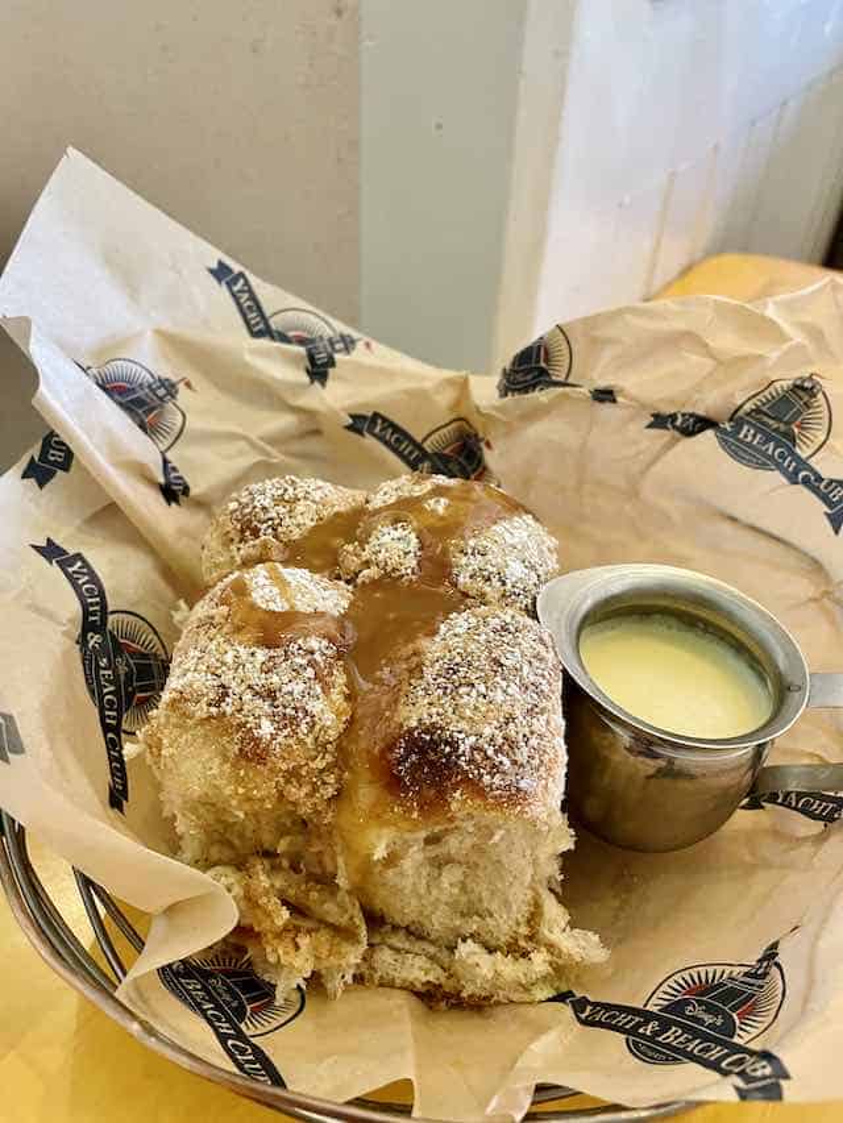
Estimate the camera's range to the bread loaf @ (x=377, y=740).
Answer: 13.4 inches.
teleop here, will the bread loaf @ (x=377, y=740) fit between the pads at 9 inches open? Return a boolean.
Answer: True
How far does the bread loaf @ (x=377, y=740) sit from the stainless steel cup rim @ (x=701, y=603)?
Answer: 3.9 inches.
What's your best estimate of how long the stainless steel cup rim @ (x=701, y=603) is?
Answer: 2.7 inches.
